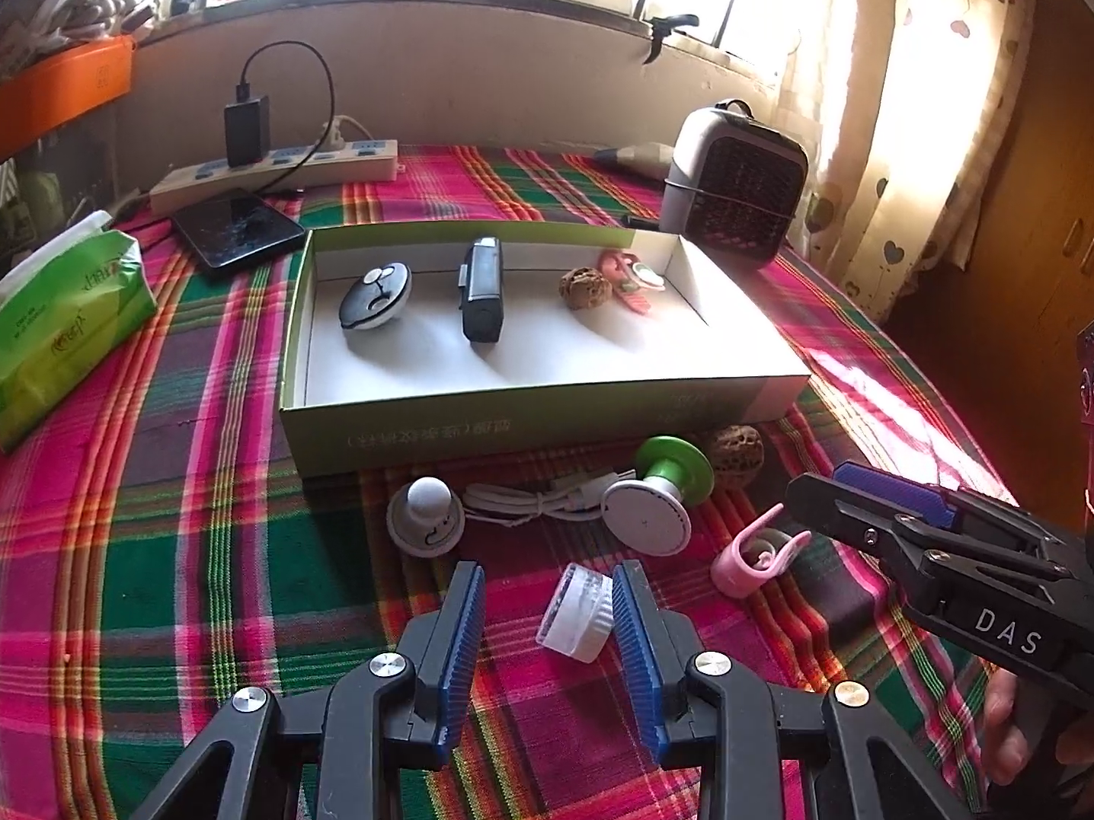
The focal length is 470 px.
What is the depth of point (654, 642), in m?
0.084
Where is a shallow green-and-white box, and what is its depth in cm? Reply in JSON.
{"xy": [548, 425], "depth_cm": 17.7}
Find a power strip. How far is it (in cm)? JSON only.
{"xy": [271, 167], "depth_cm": 30.8}
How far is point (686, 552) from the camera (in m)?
0.173
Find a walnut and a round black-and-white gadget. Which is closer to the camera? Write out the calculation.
Walnut: pixel (584, 288), depth ≈ 24.2 cm
Round black-and-white gadget: pixel (375, 296), depth ≈ 20.6 cm
Depths: 20.6 < 24.2
Answer: round black-and-white gadget
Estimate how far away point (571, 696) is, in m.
0.131
